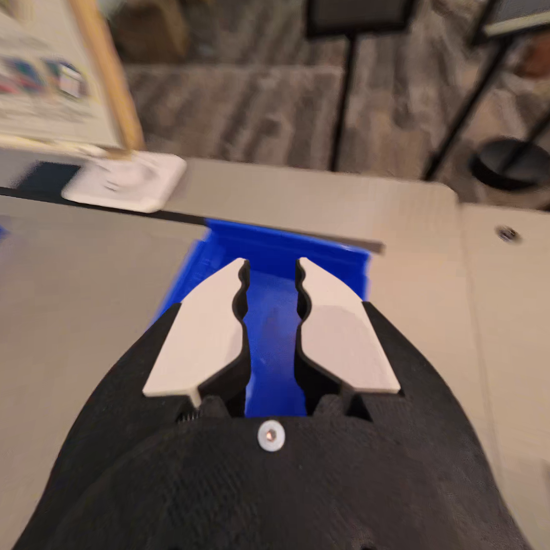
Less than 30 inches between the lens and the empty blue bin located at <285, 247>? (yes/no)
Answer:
yes
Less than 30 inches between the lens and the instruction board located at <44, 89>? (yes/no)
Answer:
yes
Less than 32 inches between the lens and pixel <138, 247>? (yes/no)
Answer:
yes
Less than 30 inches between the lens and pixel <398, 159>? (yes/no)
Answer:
no
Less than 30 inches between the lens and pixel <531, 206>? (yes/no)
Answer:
no
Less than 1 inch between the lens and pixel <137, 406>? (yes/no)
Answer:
no
